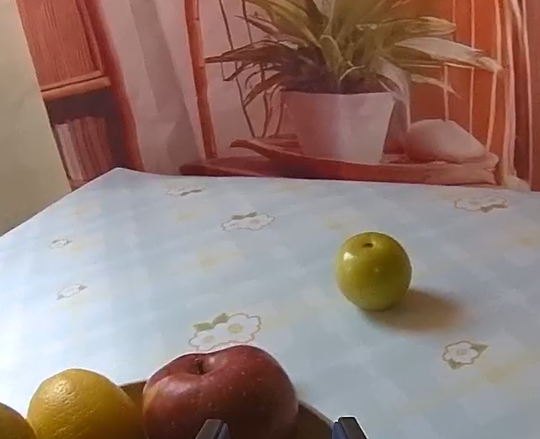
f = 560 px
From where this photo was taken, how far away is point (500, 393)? Roughly 25.5 centimeters from the viewpoint.
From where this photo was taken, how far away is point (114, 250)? Roughly 49.8 centimeters from the viewpoint.
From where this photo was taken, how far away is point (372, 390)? Roughly 27.7 centimeters from the viewpoint.
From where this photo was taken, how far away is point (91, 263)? Roughly 48.5 centimeters from the viewpoint.
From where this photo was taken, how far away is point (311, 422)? Roughly 23.4 centimeters from the viewpoint.
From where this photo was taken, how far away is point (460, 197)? Roughly 47.4 centimeters from the viewpoint.
